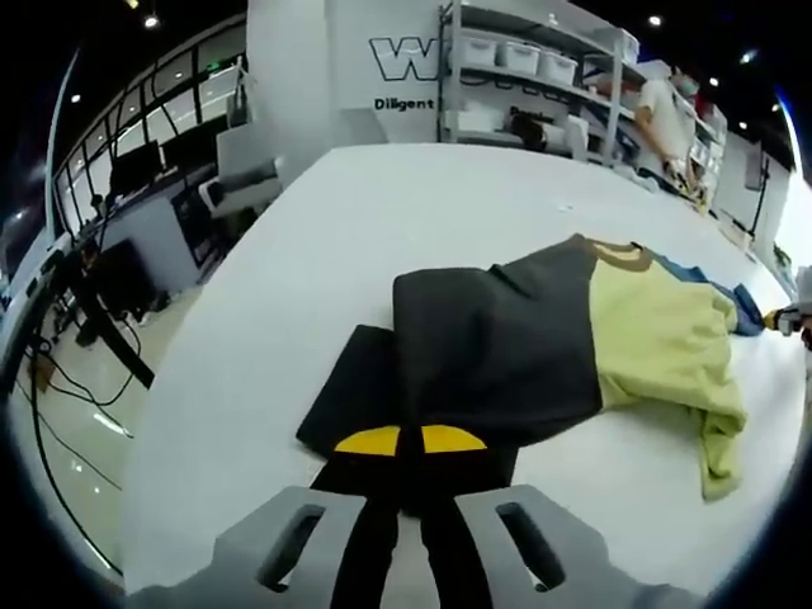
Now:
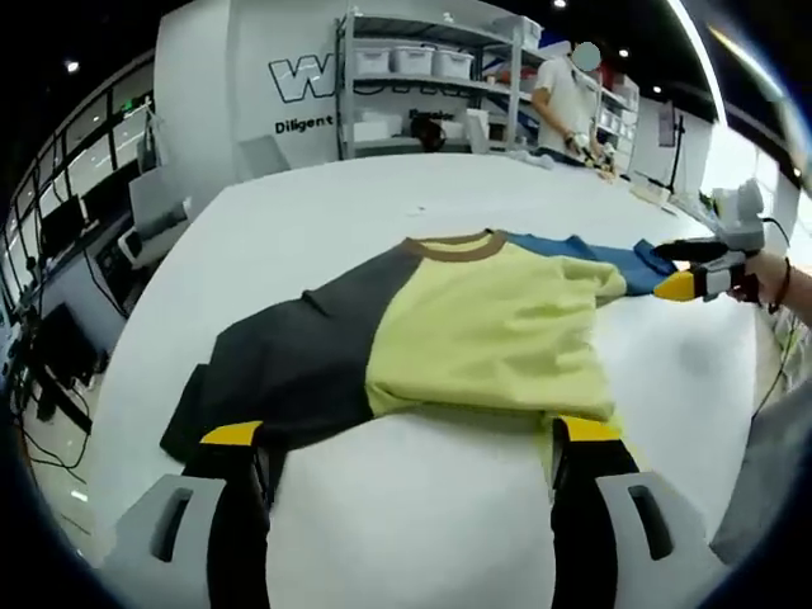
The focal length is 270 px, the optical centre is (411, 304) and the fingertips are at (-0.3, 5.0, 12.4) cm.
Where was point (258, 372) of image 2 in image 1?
[475, 346]
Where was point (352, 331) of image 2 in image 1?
[570, 317]
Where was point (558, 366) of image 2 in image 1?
[724, 378]
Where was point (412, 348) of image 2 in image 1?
[628, 343]
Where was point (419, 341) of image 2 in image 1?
[630, 339]
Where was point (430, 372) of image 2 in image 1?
[650, 369]
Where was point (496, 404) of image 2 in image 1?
[698, 404]
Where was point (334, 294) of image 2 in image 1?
[530, 276]
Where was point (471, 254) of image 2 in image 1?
[631, 264]
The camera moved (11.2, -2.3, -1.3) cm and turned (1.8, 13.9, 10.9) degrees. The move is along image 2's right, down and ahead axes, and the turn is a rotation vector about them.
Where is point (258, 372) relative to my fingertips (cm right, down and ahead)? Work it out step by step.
Match in image 1: (475, 346)
Lens distortion: too large to triangulate
Depth ≈ 16.4 cm
Right of the camera ≈ -10.8 cm
Down from the camera ≈ 4.8 cm
From the fingertips = (right, down, depth) - fingertips = (-10.8, 4.8, 16.4) - (-0.3, 5.0, 12.4) = (-10.5, -0.2, 4.0) cm
Would the fingertips close on that exact spot? no
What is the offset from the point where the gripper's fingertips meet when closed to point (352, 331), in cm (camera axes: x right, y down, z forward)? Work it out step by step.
Match in image 1: (570, 317)
Lens distortion: too large to triangulate
Depth ≈ 20.5 cm
Right of the camera = (x - centre x) · depth / focal length = (352 - 411) · 20.5 / 270 = -4.5 cm
Down from the camera = (y - centre y) · depth / focal length = (331 - 304) · 20.5 / 270 = 2.0 cm
From the fingertips = (right, down, depth) - fingertips = (-4.5, 2.0, 20.5) - (-0.3, 5.0, 12.4) = (-4.2, -3.0, 8.1) cm
Would the fingertips close on that exact spot? no
